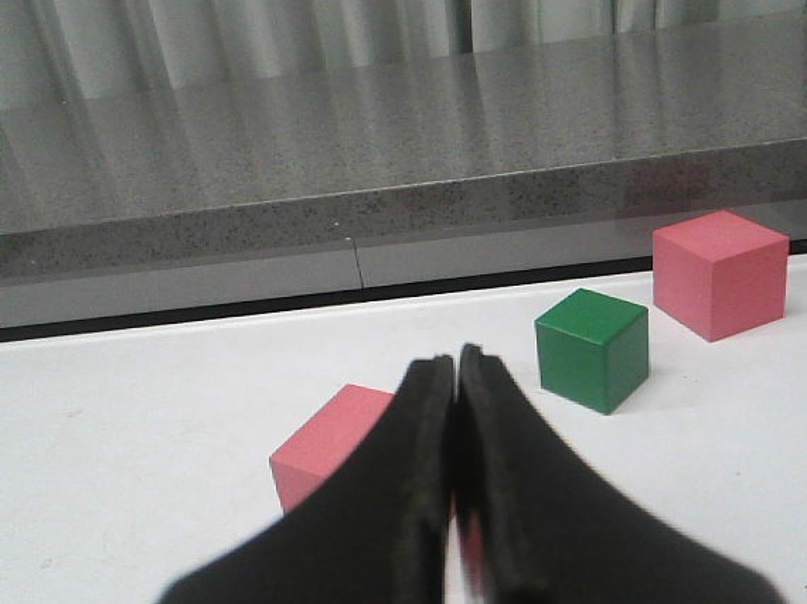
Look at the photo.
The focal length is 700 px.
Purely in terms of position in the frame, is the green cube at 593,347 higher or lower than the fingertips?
In the frame, the green cube at 593,347 appears higher than the fingertips.

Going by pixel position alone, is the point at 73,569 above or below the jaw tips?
In the picture, the point at 73,569 is below the jaw tips.

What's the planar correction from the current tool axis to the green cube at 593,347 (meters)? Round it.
You'd move 0.08 m right and 0.12 m down.

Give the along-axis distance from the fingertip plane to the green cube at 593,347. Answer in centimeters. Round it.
Roughly 24 cm ahead of the tips.

